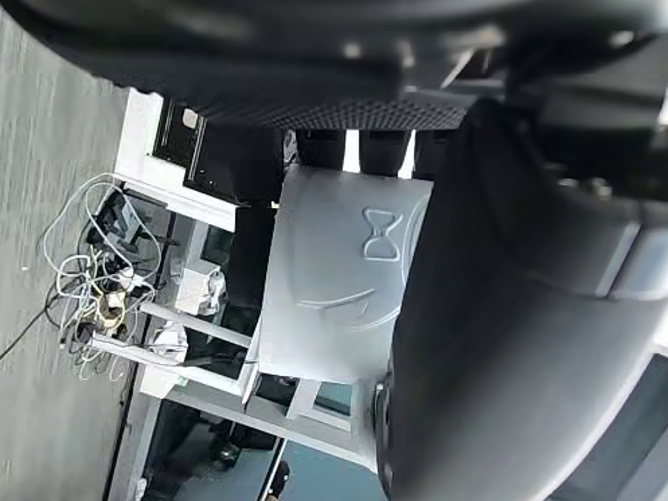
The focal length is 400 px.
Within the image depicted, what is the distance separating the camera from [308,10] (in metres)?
0.043

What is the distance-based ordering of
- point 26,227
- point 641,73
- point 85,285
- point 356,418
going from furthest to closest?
point 85,285, point 26,227, point 356,418, point 641,73

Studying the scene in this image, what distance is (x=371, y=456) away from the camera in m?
0.090

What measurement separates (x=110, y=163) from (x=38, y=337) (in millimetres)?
637

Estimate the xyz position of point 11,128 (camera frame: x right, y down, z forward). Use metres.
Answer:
(-0.783, -0.299, 1.019)

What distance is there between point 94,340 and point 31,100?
3.370 feet

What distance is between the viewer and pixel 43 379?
153.2cm

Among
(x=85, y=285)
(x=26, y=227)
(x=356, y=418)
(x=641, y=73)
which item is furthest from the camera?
(x=85, y=285)

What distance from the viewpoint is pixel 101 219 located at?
4.788ft

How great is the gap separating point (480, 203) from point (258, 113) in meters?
0.044

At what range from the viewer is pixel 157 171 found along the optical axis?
4.811 feet

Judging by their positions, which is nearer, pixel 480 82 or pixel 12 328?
pixel 480 82

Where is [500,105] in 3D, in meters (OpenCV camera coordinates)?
(0.020, -0.018, 0.047)

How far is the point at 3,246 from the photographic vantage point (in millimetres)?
1134

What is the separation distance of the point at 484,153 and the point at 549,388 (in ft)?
0.102

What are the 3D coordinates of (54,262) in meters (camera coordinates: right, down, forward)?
(-0.894, 0.038, 1.350)

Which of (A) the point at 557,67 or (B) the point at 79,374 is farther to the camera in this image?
(B) the point at 79,374

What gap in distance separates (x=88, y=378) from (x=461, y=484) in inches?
84.96

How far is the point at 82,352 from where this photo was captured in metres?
1.718

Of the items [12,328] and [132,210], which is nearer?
[12,328]

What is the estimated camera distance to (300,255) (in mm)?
109

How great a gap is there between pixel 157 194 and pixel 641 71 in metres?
1.611

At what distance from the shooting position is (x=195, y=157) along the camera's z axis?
1130 millimetres
